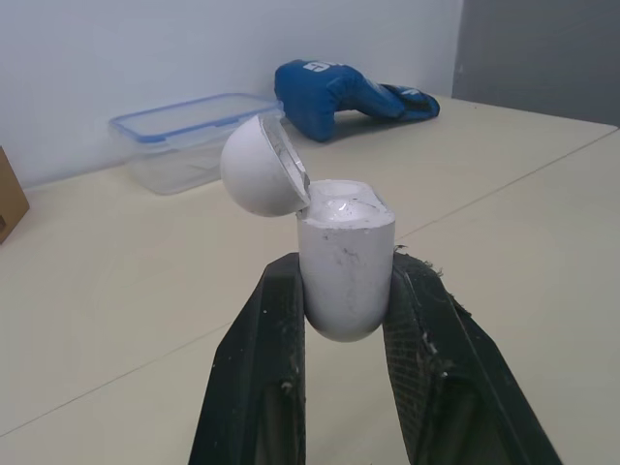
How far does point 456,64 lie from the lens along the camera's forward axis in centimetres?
89.8

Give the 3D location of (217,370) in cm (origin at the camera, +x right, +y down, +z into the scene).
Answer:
(-1.6, 2.3, 6.3)

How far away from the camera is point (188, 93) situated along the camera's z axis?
23.20 inches

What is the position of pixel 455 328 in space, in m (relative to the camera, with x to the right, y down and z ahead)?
(0.025, 0.016, 0.065)

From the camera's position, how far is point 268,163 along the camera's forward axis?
0.07 metres

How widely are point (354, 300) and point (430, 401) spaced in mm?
23

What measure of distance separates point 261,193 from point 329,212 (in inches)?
0.56

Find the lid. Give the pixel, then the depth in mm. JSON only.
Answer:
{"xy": [257, 168], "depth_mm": 73}

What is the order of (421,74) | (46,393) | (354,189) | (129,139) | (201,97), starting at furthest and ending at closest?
(421,74) → (201,97) → (129,139) → (46,393) → (354,189)

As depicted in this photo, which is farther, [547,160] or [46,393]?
[547,160]

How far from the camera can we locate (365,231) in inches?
2.85

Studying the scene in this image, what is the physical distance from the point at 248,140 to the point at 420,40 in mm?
871

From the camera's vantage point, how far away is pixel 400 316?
0.07m

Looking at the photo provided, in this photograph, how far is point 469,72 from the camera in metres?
0.89

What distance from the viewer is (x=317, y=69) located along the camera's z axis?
0.56 m

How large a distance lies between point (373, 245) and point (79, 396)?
0.771 feet

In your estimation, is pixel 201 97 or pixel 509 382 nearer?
pixel 509 382

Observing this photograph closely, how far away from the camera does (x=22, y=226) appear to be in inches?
16.93
